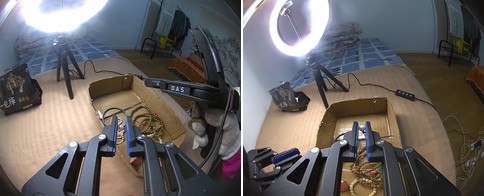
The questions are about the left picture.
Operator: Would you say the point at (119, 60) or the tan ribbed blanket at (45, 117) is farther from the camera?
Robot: the point at (119, 60)
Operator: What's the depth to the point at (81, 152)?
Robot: 0.062 m
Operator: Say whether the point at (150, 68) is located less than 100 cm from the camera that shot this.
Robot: no
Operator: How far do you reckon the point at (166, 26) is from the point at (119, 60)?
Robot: 1.771 m
